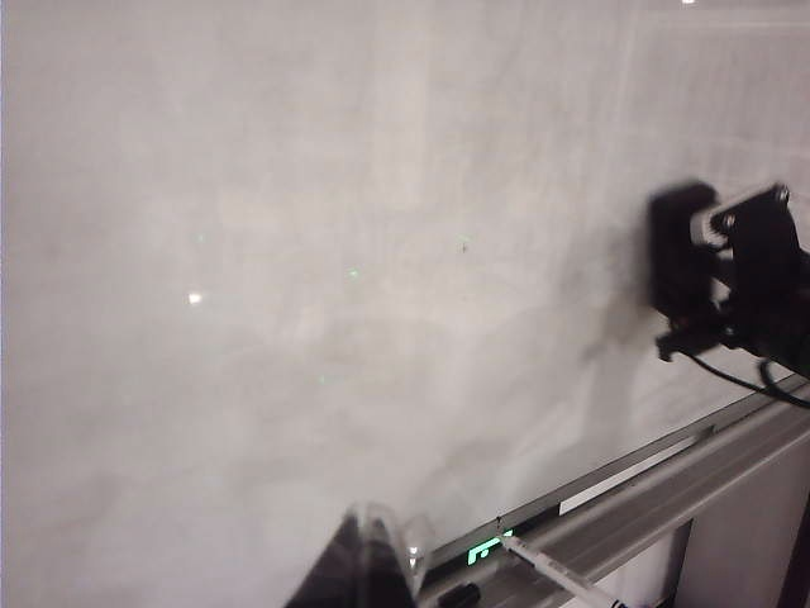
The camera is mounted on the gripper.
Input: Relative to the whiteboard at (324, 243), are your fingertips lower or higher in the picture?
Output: lower
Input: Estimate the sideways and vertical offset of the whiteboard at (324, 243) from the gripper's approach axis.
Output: 0.047 m left, 0.053 m down
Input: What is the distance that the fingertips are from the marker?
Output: ~0.430 m
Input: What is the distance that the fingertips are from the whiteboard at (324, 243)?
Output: ~0.258 m
